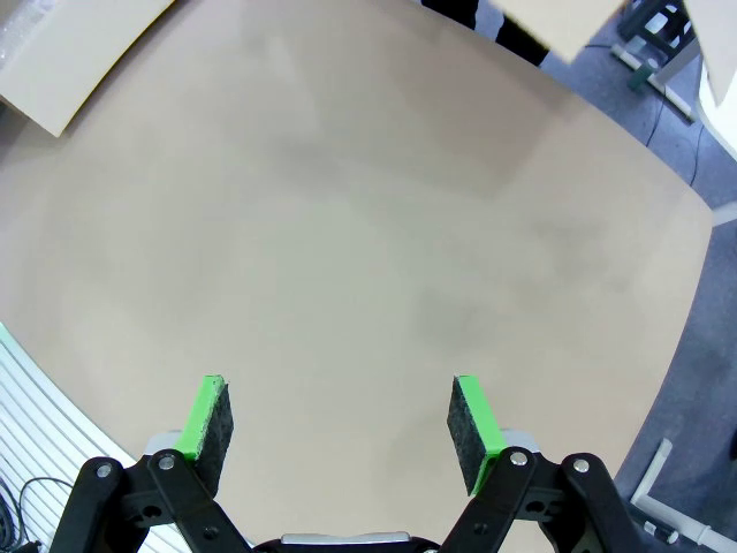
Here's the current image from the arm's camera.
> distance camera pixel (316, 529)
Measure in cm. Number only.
35.5
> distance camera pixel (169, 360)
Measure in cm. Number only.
36.8
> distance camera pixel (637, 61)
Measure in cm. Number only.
137.4
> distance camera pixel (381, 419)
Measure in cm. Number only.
36.7
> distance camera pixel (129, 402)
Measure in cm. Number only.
36.2
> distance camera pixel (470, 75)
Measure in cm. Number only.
41.0
